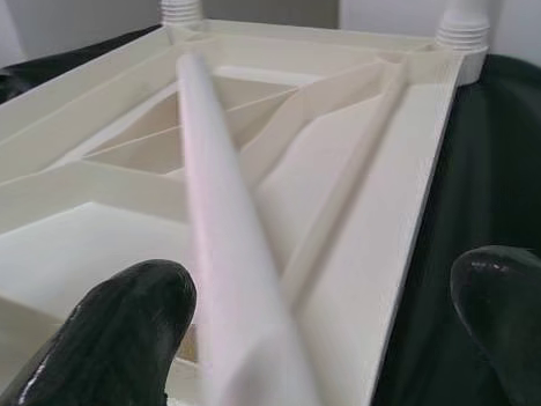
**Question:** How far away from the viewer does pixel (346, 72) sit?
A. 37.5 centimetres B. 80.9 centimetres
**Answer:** A

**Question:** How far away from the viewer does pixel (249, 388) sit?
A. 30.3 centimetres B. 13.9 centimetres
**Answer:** B

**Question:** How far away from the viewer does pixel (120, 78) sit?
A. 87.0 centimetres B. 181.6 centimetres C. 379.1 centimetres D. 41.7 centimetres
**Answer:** D

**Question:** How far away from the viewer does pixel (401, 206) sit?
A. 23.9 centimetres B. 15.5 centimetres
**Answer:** A

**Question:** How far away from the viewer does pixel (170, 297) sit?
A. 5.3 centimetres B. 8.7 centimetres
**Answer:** B

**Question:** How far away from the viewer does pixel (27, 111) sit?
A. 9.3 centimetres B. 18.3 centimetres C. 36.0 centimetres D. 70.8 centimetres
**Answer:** C

